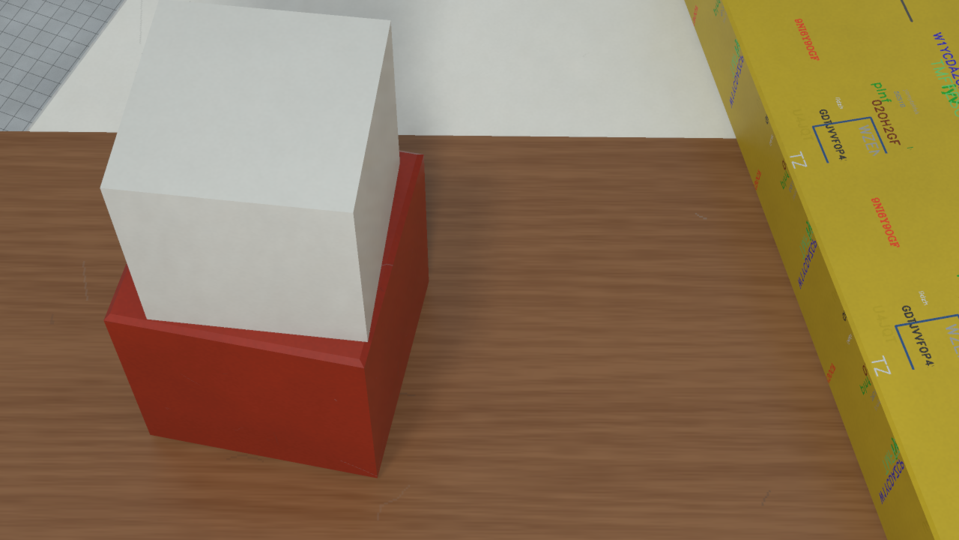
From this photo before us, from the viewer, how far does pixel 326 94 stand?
259mm

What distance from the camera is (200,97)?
259mm

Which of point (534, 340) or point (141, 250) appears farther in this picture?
point (534, 340)

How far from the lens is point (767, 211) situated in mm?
359

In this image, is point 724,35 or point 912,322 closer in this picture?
point 912,322

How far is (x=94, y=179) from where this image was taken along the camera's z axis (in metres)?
0.367

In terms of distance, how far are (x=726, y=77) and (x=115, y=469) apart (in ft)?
0.585

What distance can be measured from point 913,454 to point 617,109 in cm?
12.5

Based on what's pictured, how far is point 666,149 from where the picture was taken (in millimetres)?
373

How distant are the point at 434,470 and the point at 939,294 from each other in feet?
0.385

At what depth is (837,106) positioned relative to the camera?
348mm

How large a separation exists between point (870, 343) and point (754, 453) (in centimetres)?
3.6

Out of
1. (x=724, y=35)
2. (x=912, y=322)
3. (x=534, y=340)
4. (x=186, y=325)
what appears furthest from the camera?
(x=724, y=35)

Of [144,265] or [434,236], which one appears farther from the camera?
[434,236]

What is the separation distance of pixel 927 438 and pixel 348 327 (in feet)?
0.399

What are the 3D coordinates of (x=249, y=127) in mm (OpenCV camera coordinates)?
(-40, -25, 255)

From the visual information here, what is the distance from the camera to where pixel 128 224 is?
0.256 m

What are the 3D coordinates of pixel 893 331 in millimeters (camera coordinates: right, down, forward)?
(89, 13, 315)

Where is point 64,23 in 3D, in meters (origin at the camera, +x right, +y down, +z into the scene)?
(-0.430, -0.255, 1.517)

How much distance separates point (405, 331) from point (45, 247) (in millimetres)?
96

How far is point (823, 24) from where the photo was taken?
1.189 feet

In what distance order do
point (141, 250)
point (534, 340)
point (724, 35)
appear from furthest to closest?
1. point (724, 35)
2. point (534, 340)
3. point (141, 250)

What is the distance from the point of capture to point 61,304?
0.347 metres
